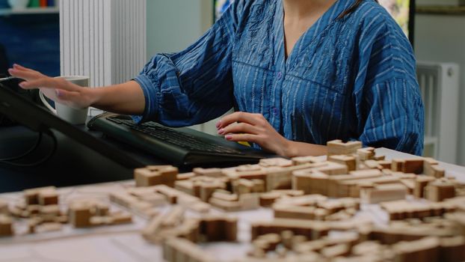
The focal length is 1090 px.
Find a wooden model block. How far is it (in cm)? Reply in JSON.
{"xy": [290, 226], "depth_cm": 162.2}
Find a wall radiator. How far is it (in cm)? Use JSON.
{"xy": [440, 108], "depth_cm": 488.5}
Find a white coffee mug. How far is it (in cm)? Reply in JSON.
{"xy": [66, 109], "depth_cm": 259.8}
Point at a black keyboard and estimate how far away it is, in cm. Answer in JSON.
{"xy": [176, 143], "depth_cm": 218.4}
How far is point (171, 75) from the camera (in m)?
2.666
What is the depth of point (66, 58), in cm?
328.9
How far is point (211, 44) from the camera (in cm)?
277.1
